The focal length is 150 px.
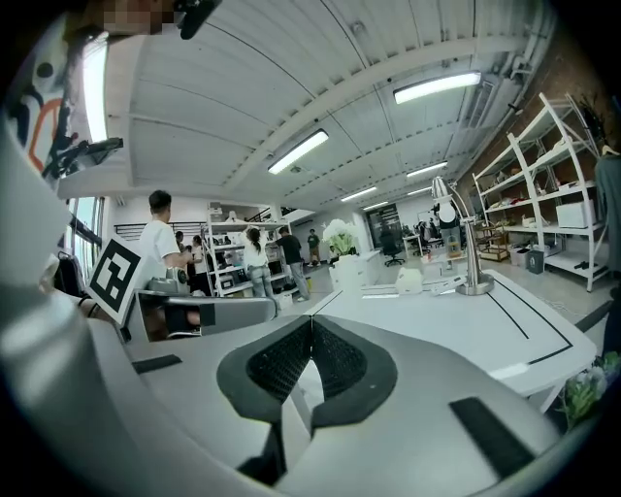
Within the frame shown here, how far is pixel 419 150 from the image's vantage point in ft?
9.66

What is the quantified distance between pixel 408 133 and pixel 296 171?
247.4cm

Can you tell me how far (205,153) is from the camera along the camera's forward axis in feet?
6.15

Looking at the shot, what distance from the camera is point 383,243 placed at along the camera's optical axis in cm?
467.6

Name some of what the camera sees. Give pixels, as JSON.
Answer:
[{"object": "vase", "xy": [341, 263]}]

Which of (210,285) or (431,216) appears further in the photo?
(431,216)

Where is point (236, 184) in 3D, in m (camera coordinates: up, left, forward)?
(1.253, 1.634, 2.803)

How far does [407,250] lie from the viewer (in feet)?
16.02

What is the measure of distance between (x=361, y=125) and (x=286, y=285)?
386.1cm

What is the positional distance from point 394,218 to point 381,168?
206.1 centimetres

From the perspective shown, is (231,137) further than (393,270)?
No

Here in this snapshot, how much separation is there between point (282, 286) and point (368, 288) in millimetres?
3272

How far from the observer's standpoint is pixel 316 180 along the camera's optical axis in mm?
3883

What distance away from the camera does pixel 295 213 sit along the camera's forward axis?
539.9 centimetres

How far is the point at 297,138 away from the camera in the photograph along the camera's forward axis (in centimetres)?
217.3

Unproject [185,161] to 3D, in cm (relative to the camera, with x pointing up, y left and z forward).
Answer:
(139.5, 216.0, 183.5)

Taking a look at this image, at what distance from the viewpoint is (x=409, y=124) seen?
2.03m

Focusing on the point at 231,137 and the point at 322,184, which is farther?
the point at 322,184
